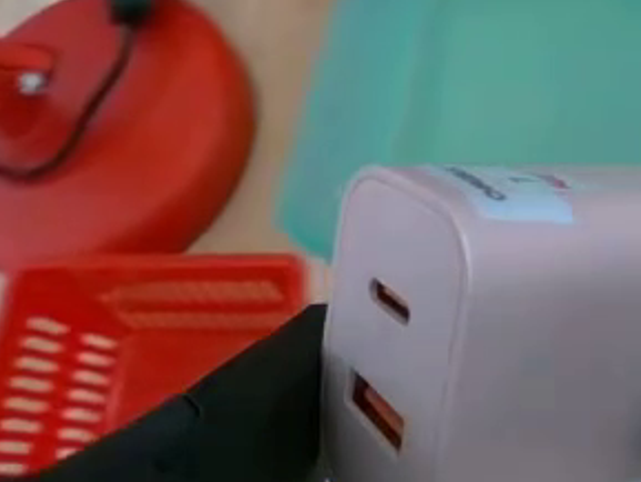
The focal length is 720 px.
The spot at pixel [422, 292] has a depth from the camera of 0.073m.
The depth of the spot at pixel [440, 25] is 0.305m.
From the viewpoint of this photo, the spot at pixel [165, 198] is 0.288m away.
